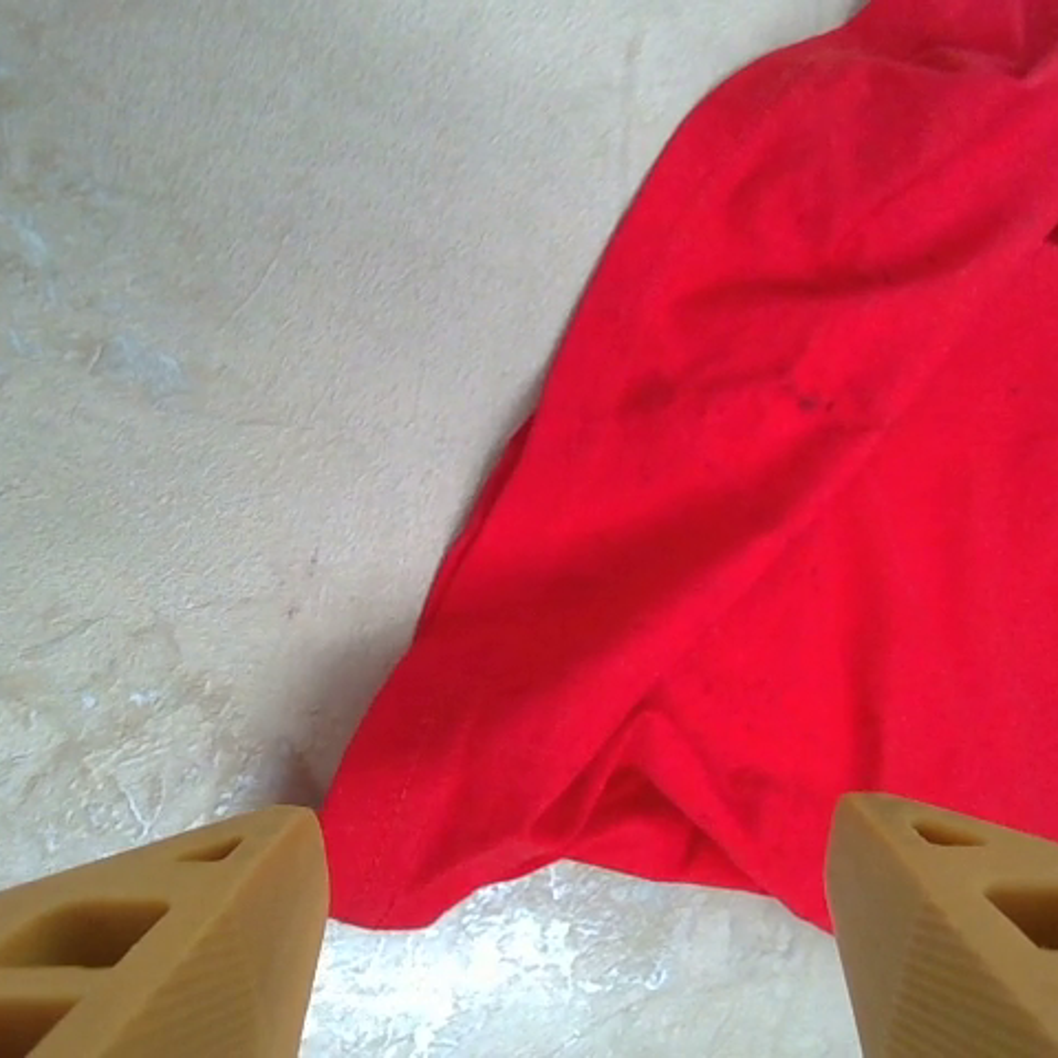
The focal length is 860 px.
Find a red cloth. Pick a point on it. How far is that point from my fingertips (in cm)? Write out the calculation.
Where the fingertips would meet: at (569, 836), depth ~ 9.4 cm
Red cloth: at (882, 494), depth ~ 25.9 cm
Forward = object depth - fingertip depth = 25.9 - 9.4 = 16.5 cm
Right of the fingertips ~ 9.6 cm
Down from the fingertips ~ -4.3 cm
Straight-line distance = sqrt(forward**2 + right**2 + down**2) = sqrt(16.5**2 + 9.6**2 + (-4.3)**2) = 19.6 cm
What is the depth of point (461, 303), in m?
0.19
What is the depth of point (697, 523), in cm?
21.6
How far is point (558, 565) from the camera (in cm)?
20.3
